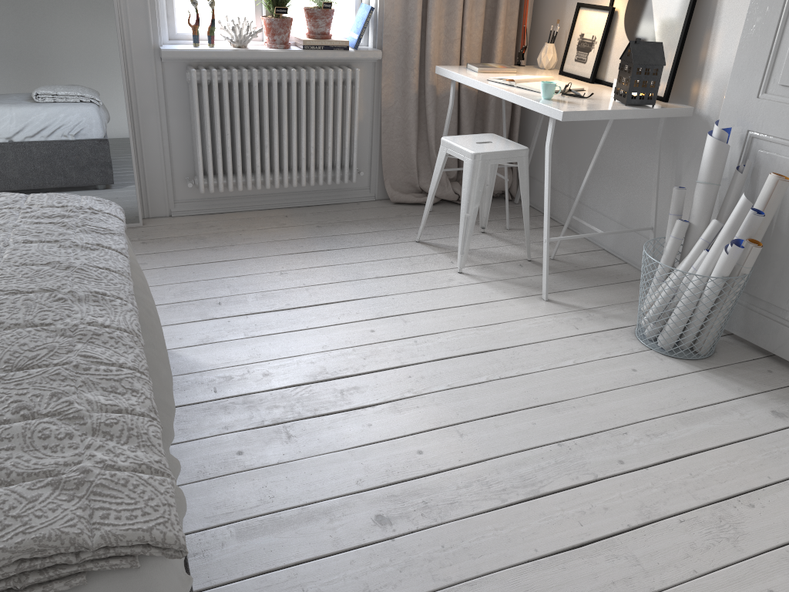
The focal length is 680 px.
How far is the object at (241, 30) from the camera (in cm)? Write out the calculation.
Edges: (220, 28), (262, 28)
Real size: about 19.7 cm
Size in the image = 262 - 220 = 42 px
Distance = focal length * real size / size in the image = 680 * 19.7 / 42 = 319.0 cm
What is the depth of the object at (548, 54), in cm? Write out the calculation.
Edges: (547, 42), (547, 69)
Real size: about 14.1 cm
Size in the image = 69 - 42 = 27 px
Distance = focal length * real size / size in the image = 680 * 14.1 / 27 = 355.1 cm
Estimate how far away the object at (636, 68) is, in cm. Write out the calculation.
Edges: (639, 39), (639, 105)
Real size: about 26.5 cm
Size in the image = 105 - 39 = 66 px
Distance = focal length * real size / size in the image = 680 * 26.5 / 66 = 273.0 cm
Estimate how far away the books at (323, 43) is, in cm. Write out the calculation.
Edges: (291, 40), (348, 43)
Real size: about 28.9 cm
Size in the image = sqrt((348 - 291)^2 + (43 - 40)^2) = 57 px
Distance = focal length * real size / size in the image = 680 * 28.9 / 57 = 344.8 cm
